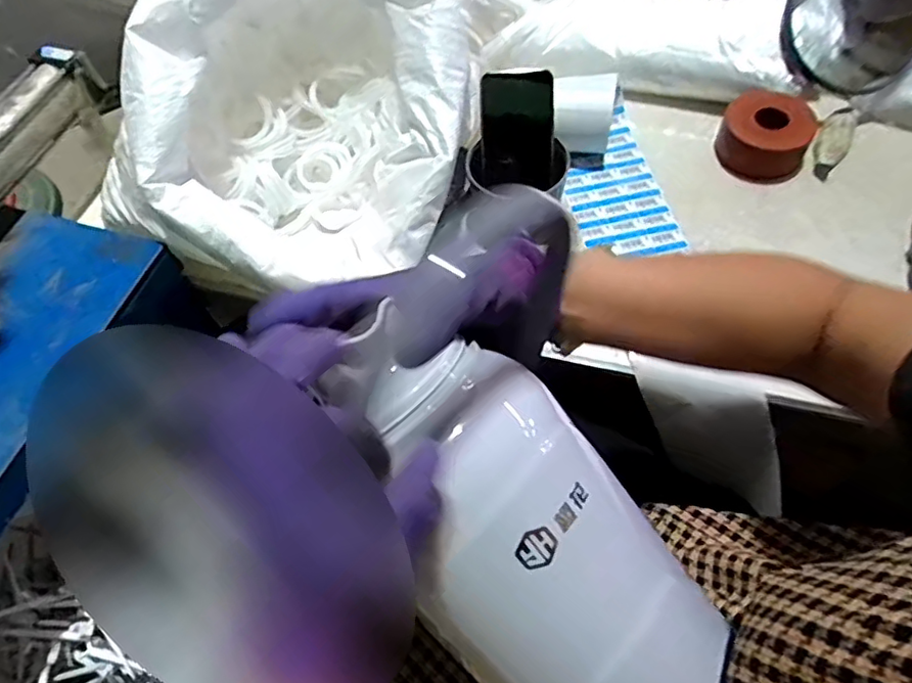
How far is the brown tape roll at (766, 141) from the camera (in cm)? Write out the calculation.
Edge pixels: (715, 136), (814, 135)
True span ~ 12.0 cm
Apparent span = sqrt((814 - 715)**2 + (136 - 135)**2) = 99 px
Focal length ~ 610 px
Depth = focal length * true span / apparent span = 610 * 12.0 / 99 = 73.9 cm
